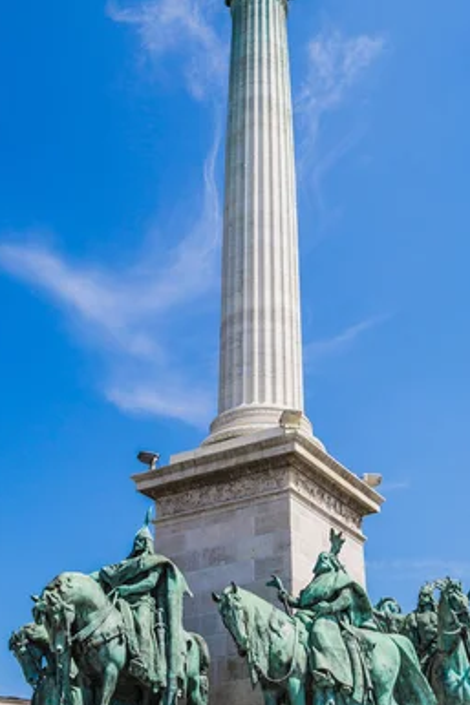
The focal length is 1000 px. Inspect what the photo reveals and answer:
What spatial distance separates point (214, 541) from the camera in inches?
832

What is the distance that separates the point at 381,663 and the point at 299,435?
546cm

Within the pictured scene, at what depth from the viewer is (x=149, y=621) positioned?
1709cm

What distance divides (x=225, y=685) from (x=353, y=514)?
209 inches

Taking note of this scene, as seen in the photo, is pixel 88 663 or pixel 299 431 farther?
pixel 299 431

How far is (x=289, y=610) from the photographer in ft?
62.4

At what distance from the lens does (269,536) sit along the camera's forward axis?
20357mm

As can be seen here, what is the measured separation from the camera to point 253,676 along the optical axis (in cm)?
1587

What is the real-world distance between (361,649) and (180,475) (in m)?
6.78

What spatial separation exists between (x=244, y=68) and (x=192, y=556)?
1438cm

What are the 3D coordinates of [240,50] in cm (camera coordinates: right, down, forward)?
(16, -884, 2894)

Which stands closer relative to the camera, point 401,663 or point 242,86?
point 401,663

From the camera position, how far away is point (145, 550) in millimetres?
18405

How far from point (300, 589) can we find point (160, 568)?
10.9 feet

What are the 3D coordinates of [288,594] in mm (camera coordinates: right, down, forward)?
(977, 4434, 18532)

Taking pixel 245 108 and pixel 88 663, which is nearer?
pixel 88 663

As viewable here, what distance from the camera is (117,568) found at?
18.0 meters

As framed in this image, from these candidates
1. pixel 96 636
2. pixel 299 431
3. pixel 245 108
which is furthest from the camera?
pixel 245 108

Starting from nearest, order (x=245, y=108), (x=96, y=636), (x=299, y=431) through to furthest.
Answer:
(x=96, y=636), (x=299, y=431), (x=245, y=108)

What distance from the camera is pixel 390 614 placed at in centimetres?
2101

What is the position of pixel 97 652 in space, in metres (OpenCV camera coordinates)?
(-2.15, 4.73, 16.05)

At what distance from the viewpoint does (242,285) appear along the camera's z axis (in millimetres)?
25364

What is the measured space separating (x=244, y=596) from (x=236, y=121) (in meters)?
15.7
